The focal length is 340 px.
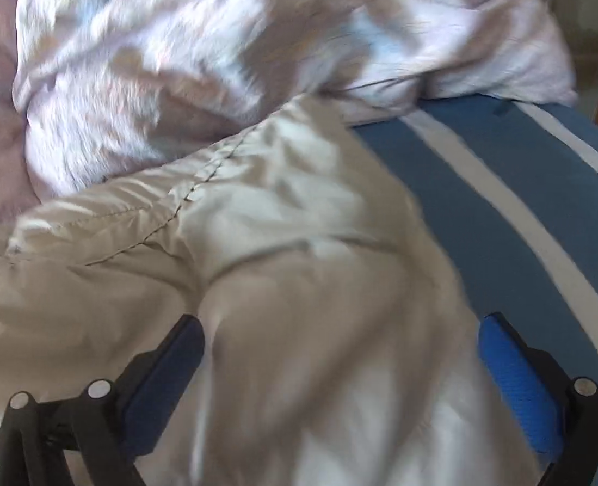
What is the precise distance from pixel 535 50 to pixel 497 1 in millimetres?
67

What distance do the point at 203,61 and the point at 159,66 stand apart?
0.036 metres

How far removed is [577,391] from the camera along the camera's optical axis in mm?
55

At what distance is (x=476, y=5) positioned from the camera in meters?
0.210

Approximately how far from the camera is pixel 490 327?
0.096 meters

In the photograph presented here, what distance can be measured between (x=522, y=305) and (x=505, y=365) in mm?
102

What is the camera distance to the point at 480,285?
17.4 centimetres

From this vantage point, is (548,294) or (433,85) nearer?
(548,294)

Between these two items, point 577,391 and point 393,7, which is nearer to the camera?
point 577,391

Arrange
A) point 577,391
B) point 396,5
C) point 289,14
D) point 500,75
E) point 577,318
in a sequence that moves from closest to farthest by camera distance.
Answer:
point 577,391 < point 577,318 < point 289,14 < point 396,5 < point 500,75

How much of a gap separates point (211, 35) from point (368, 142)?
0.158 meters

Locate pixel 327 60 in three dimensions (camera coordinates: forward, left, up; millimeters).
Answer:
(238, -20, 145)

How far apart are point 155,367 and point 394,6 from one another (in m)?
0.285

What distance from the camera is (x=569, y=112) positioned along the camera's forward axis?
0.844 ft

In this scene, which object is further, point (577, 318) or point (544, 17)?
point (544, 17)

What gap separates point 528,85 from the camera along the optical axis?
259 millimetres

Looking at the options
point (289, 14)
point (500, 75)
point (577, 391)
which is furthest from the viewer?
point (500, 75)

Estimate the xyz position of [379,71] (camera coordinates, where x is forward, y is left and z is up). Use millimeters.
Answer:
(250, -65, 145)

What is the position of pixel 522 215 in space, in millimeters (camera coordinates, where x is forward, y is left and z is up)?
(195, -155, 18)

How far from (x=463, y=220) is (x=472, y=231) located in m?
0.011

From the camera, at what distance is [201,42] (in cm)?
20.0

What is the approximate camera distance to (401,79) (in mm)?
253

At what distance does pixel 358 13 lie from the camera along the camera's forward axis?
210 mm
